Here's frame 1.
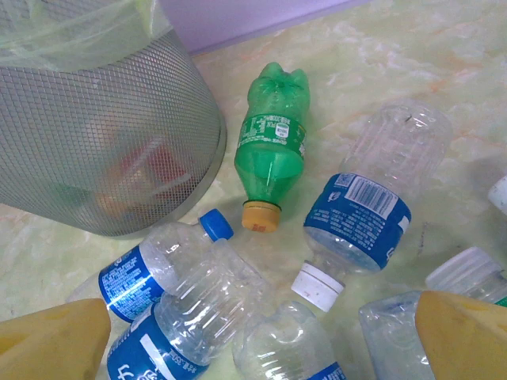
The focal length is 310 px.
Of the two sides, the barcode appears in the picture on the right.
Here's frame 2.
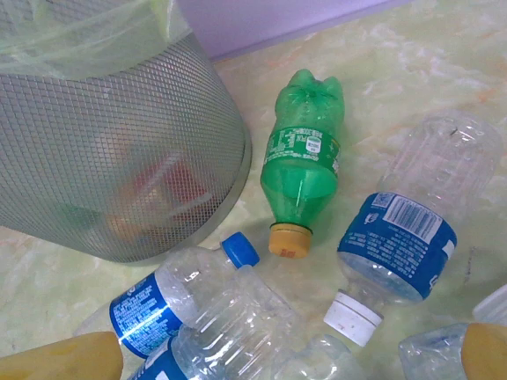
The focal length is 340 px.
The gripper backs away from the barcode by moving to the left.
